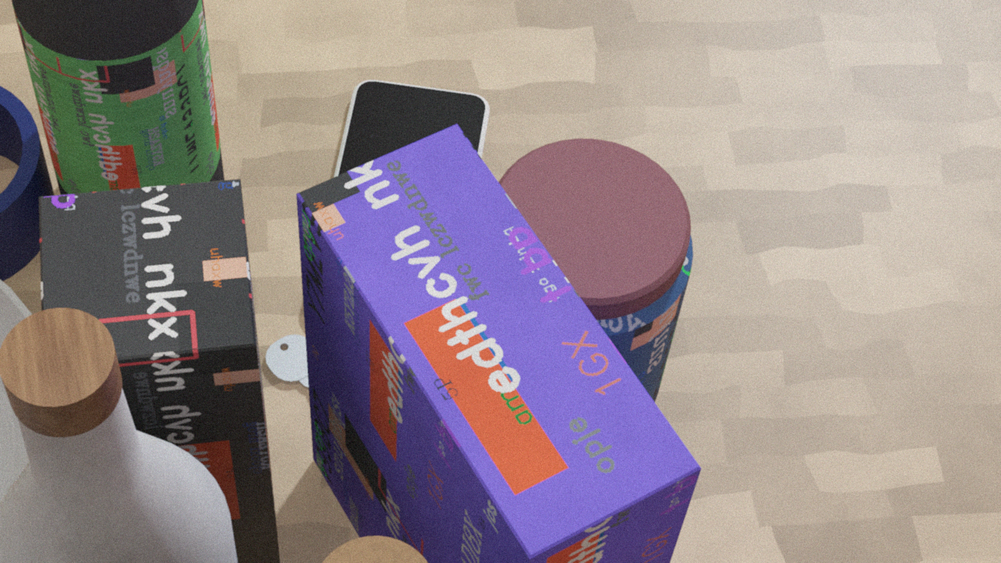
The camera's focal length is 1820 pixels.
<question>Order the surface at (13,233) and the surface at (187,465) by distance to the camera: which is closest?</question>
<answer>the surface at (187,465)</answer>
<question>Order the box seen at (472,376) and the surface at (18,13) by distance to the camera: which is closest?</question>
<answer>the box seen at (472,376)</answer>
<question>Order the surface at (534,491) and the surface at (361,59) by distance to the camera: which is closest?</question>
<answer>the surface at (534,491)</answer>
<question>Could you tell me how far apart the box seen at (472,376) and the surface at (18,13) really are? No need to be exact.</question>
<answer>roughly 26 cm</answer>
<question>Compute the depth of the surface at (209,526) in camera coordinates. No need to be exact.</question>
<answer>roughly 56 cm</answer>
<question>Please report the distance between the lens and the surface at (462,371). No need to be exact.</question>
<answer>roughly 59 cm</answer>
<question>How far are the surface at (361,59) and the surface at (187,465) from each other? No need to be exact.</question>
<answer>roughly 39 cm</answer>
